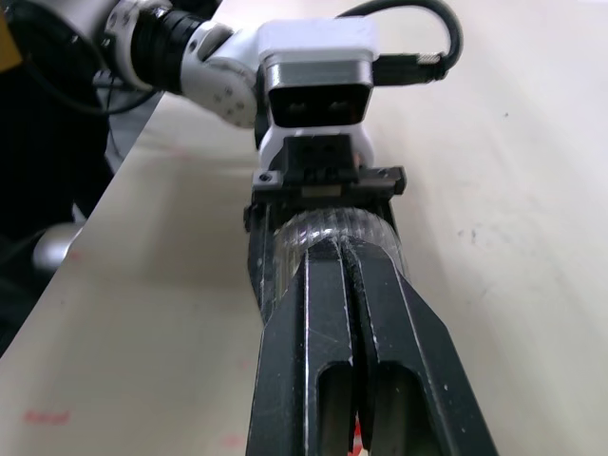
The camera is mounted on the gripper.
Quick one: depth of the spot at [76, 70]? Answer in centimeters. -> 27.6 centimeters
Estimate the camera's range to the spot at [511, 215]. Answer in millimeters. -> 274 millimeters
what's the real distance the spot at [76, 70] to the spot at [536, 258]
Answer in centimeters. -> 35.7 centimeters
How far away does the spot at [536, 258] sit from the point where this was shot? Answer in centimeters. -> 24.7 centimeters
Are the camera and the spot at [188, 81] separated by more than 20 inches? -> no
